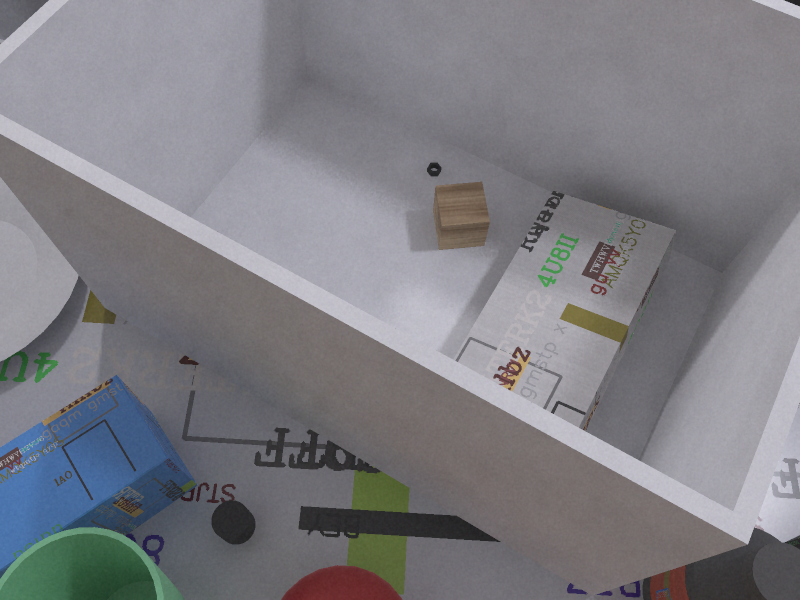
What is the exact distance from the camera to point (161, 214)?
31.4 centimetres

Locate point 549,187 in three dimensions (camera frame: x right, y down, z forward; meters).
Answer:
(0.115, -0.087, 0.578)

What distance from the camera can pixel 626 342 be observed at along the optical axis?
0.494 meters

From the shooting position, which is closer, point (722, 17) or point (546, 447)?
point (546, 447)

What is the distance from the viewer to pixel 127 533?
46.8cm

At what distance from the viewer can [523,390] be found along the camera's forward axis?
463 mm

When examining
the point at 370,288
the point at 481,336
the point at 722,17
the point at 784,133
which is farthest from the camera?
the point at 370,288

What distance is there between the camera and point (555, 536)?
0.389 metres

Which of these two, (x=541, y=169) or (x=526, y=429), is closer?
(x=526, y=429)

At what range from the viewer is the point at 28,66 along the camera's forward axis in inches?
14.33

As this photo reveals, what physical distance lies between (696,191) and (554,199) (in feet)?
0.309

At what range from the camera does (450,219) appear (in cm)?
53.0

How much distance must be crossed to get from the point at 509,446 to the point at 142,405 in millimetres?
262

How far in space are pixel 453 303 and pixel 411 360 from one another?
0.833 ft

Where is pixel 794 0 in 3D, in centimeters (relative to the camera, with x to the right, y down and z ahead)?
(43.5, -33.0, 82.8)

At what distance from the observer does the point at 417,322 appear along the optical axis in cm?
53.2

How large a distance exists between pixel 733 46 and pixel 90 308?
0.444 m
